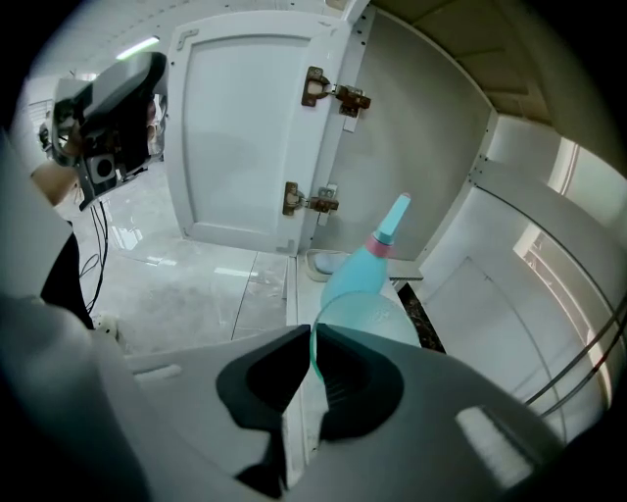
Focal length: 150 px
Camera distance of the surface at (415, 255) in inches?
16.4 inches

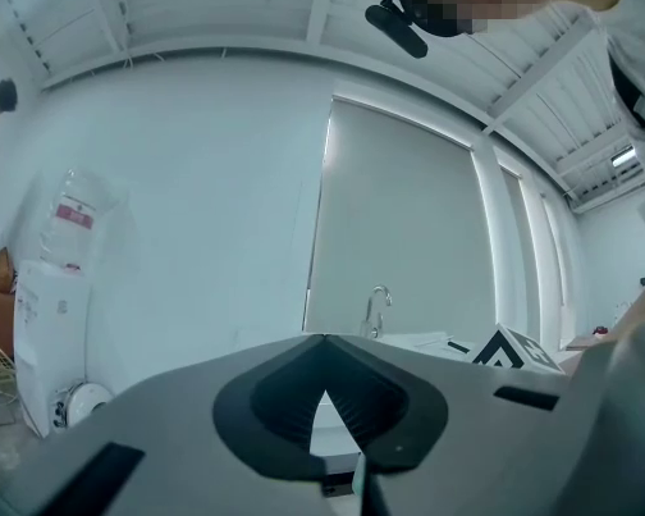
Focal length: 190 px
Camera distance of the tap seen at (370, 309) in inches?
31.7 inches

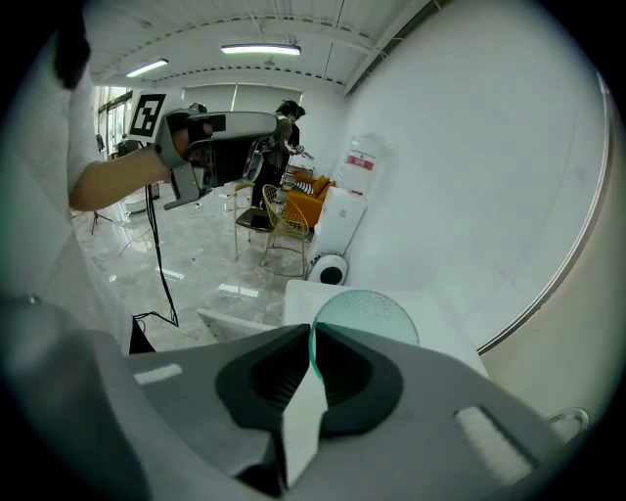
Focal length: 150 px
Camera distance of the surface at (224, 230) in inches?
66.2 inches

